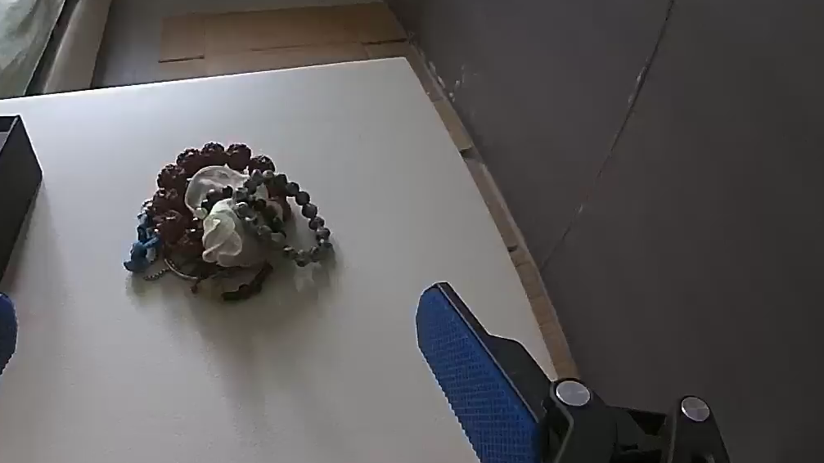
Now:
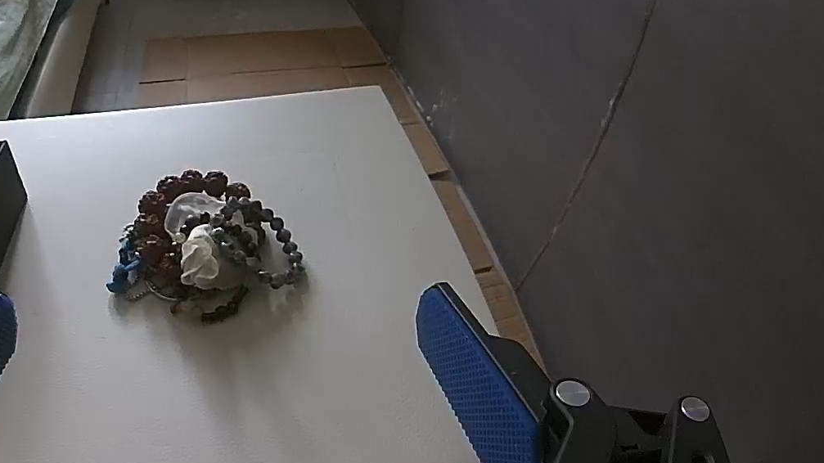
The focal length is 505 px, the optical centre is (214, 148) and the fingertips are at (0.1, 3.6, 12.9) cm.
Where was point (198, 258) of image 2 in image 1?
[220, 234]
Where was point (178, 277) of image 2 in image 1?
[199, 254]
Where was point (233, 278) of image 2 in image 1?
[257, 255]
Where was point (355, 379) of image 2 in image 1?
[383, 362]
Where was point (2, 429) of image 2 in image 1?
[12, 418]
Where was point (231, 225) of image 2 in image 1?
[254, 199]
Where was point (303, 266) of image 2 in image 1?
[330, 242]
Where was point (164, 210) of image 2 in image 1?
[185, 185]
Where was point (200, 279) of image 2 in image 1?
[223, 256]
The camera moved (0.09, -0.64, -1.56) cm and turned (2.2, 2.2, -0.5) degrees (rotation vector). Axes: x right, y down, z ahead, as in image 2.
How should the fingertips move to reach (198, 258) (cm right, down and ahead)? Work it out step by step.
In image 1: (220, 234)
Lens distortion: small
With the camera's turn undone = (220, 234) rotated by (-2.2, -2.2, 0.5) degrees = (200, 254)
Parallax in y = 254 - 258 = -4 px, too small to triangulate
Estimated depth ≈ 29.5 cm
Right of the camera ≈ -1.0 cm
Down from the camera ≈ 6.6 cm
Offset = (right, down, depth) - fingertips = (-1.0, 6.6, 29.5) - (0.1, 3.6, 12.9) = (-1.1, 3.0, 16.6) cm
Is that point where the fingertips would close? no
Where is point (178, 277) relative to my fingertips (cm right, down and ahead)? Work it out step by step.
In image 1: (199, 254)
Lens distortion: small
With the camera's turn undone = (199, 254) rotated by (-2.2, -2.2, 0.5) degrees = (178, 274)
Parallax in y = 274 - 277 = -3 px, too small to triangulate
Estimated depth ≈ 30.6 cm
Right of the camera ≈ -2.2 cm
Down from the camera ≈ 8.0 cm
Offset = (right, down, depth) - fingertips = (-2.2, 8.0, 30.6) - (0.1, 3.6, 12.9) = (-2.3, 4.4, 17.7) cm
Is that point where the fingertips would close? no
